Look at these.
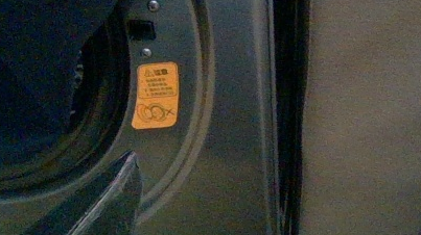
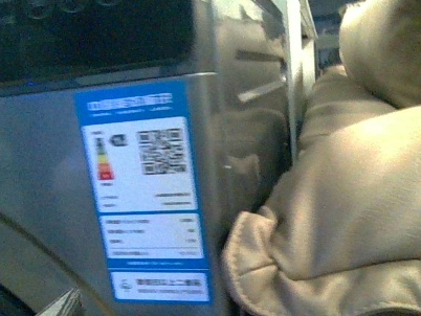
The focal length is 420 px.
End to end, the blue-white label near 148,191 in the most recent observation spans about 132 millimeters.
